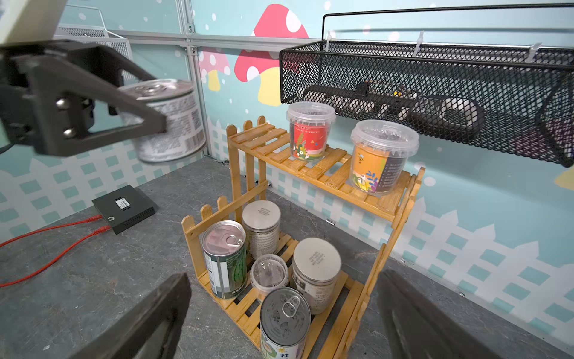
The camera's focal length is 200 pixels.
if the hand moves 8.8 cm straight ahead, does it still fall short of the silver pull-tab tin can at <179, 130>
1: No
2: Yes
Answer: 2: Yes
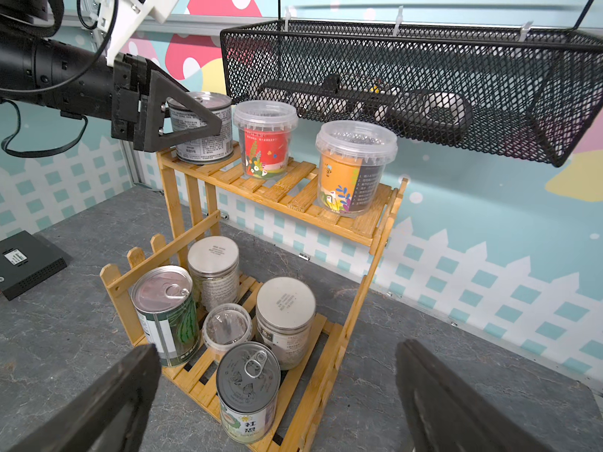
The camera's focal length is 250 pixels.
if the hand moves 61 cm straight ahead, does it still fall short of the silver tin can at <210, 151>
1: No
2: Yes
Answer: 1: No
